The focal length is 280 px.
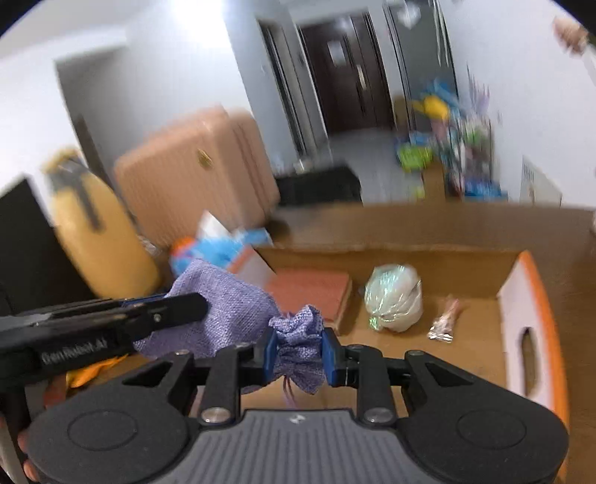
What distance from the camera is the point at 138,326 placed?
0.382 feet

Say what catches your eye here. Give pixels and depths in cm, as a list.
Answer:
- orange-edged cardboard box (529, 317): 17.5 cm

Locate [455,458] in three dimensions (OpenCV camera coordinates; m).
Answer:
(0.029, 0.035, 0.037)

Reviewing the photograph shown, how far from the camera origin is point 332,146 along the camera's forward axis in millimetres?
3814

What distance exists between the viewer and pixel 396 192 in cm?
218.5

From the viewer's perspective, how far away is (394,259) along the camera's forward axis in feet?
0.92

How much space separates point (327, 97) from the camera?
380.9 cm

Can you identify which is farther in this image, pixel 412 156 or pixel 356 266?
pixel 412 156

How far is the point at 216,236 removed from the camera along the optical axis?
388 millimetres

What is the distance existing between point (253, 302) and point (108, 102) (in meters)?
4.02

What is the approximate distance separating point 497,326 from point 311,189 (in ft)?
3.09

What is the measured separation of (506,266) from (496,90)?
1602mm

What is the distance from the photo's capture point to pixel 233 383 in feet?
0.23

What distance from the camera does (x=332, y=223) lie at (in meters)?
0.48

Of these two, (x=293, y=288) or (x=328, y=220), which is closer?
(x=293, y=288)

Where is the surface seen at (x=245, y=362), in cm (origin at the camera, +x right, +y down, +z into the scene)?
(-1.9, 3.4, 9.5)

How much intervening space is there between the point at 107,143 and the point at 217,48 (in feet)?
7.29

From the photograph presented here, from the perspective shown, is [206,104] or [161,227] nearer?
[161,227]
